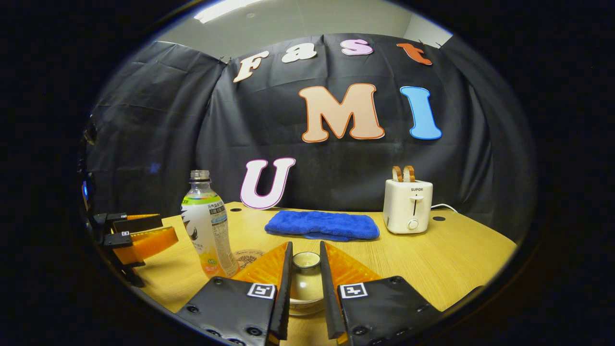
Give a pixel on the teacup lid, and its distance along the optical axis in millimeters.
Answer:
(307,260), 115 millimeters

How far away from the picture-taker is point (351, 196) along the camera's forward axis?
27.79 inches

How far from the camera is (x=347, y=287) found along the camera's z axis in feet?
0.199

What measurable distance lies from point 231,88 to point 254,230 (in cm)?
120.8

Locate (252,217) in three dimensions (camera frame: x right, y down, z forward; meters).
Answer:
(-0.235, 0.192, 0.593)

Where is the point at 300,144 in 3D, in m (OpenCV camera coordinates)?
(-0.043, -0.187, 0.774)

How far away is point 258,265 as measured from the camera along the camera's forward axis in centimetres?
9.3

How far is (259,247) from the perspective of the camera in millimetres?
347

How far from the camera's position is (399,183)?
15.72 inches

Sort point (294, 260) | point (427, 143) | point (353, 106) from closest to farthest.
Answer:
1. point (294, 260)
2. point (427, 143)
3. point (353, 106)

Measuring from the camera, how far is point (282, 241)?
0.389 metres

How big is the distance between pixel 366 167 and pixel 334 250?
0.611 m

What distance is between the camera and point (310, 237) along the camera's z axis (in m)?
0.409

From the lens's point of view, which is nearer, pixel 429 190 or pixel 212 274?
pixel 212 274

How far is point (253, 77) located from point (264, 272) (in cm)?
126.1

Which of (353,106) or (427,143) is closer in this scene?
(427,143)

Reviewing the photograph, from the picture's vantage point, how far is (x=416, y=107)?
1.770 ft

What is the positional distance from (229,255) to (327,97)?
820mm
